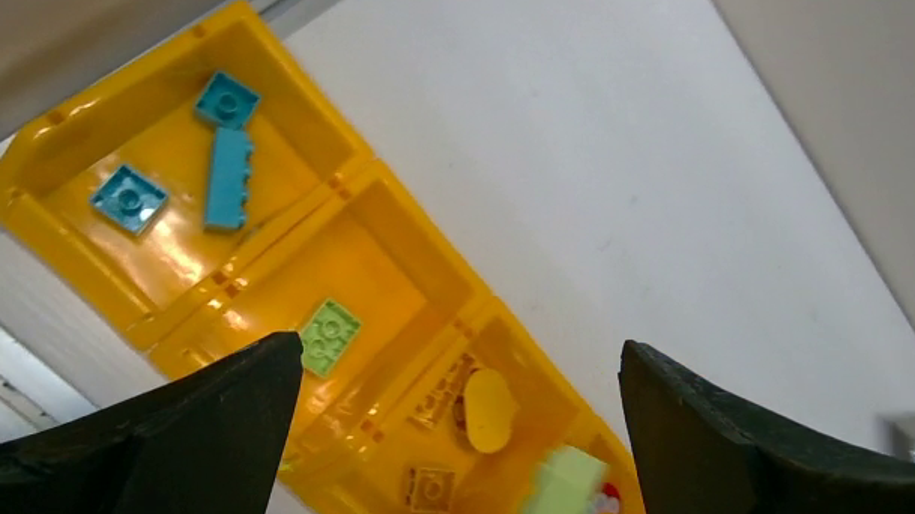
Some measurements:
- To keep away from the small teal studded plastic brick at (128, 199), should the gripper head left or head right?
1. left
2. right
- 2
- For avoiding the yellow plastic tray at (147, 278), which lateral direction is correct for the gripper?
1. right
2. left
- 1
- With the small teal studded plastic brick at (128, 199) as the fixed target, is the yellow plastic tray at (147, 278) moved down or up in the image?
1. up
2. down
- 1
